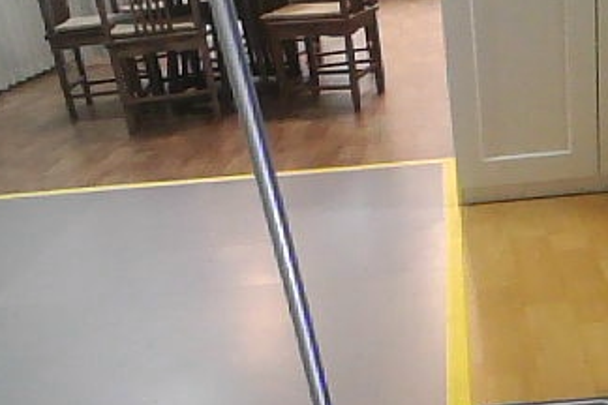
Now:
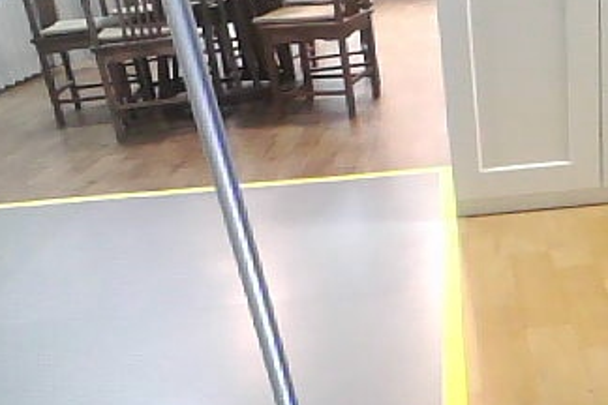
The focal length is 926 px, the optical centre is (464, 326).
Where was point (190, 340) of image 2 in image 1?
[205, 318]
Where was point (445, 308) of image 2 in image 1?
[448, 288]
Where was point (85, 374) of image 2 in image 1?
[106, 348]
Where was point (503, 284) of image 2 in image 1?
[504, 266]
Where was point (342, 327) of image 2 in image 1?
[350, 305]
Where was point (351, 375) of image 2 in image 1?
[359, 349]
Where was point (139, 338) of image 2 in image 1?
[157, 316]
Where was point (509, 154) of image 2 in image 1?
[509, 144]
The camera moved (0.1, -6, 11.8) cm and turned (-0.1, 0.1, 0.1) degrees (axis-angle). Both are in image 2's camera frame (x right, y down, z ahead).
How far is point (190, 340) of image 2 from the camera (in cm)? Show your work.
In image 1: (205, 318)
Lens distortion: small
Corrected for the turn = (205, 318) rotated by (0.1, -0.1, -0.1) degrees = (203, 317)
Disparity in y = 317 - 340 = -23 px
Pixels from centre = 317 - 326 = -9 px
Depth = (focal length * move down - pixels from centre * move ahead) / disparity = (926 * (-6) - (-9) * 11.8) / (-23) = (-5556 - (-106.2)) / (-23) = -5449.8 / (-23) = 236.9 cm
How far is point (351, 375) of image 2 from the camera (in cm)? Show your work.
In image 1: (359, 349)
Lens distortion: small
Corrected for the turn = (359, 349) rotated by (0.1, -0.1, -0.1) degrees = (357, 348)
Disparity in y = 348 - 375 = -27 px
Pixels from centre = 348 - 326 = 22 px
Depth = (focal length * move down - pixels from centre * move ahead) / disparity = (926 * (-6) - 22 * 11.8) / (-27) = (-5556 - 259.6) / (-27) = -5815.6 / (-27) = 215.4 cm
